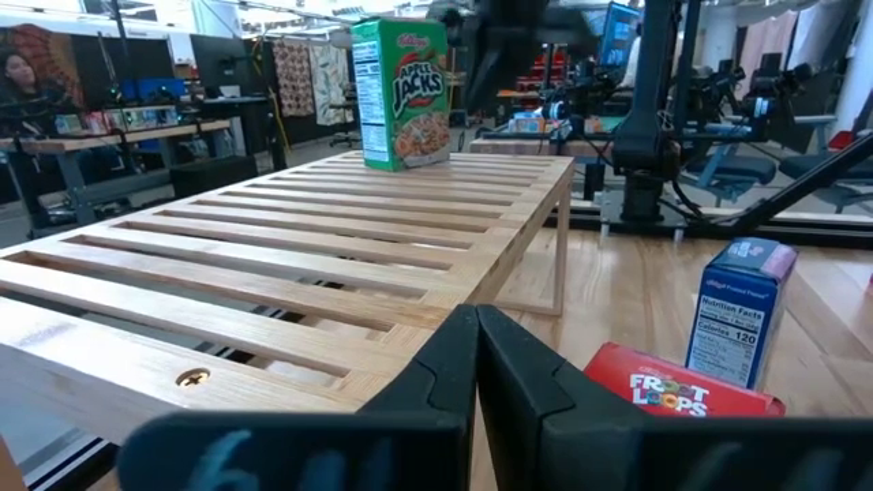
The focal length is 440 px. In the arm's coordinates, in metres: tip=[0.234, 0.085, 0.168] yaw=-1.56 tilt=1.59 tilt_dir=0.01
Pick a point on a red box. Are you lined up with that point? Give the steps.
Red box: at (671, 390)
Where the gripper would land if lowered vertically: (482, 376)
Offset right in the picture ~ 0.080 m
Offset up in the picture ~ 0.050 m (measured in the arm's xy plane; from this camera angle, the point appears below the landing spot)
Picture right, in the arm's axes = (cos(yaw), sin(yaw)) = (cos(-1.56), sin(-1.56)) = (0.011, -1.000)
Picture up, in the arm's axes = (-sin(yaw), cos(yaw)) = (1.000, 0.011)
Move = offset right * picture right + offset up * picture up = 0.080 * (0.011, -1.000) + 0.050 * (1.000, 0.011) = (0.051, -0.079) m
New position = tip + move = (0.234, 0.085) + (0.051, -0.079) = (0.285, 0.006) m
Distance to move = sqrt(0.051**2 + (-0.079)**2) = 0.094 m
Lined up (within 0.02 m)? 0.094 >= 0.02, so no
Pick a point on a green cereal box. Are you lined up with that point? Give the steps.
Green cereal box: at (398, 48)
Where the gripper would land if lowered vertically: (482, 376)
Offset right in the picture ~ -0.039 m
Offset up in the picture ~ 0.298 m
Picture right, in the arm's axes = (cos(yaw), sin(yaw)) = (cos(-1.56), sin(-1.56)) = (0.011, -1.000)
Picture up, in the arm's axes = (-sin(yaw), cos(yaw)) = (1.000, 0.011)
Move = offset right * picture right + offset up * picture up = -0.039 * (0.011, -1.000) + 0.298 * (1.000, 0.011) = (0.298, 0.042) m
New position = tip + move = (0.234, 0.085) + (0.298, 0.042) = (0.532, 0.127) m
Distance to move = sqrt(0.298**2 + 0.042**2) = 0.301 m
Lined up (within 0.02 m)? 0.301 >= 0.02, so no
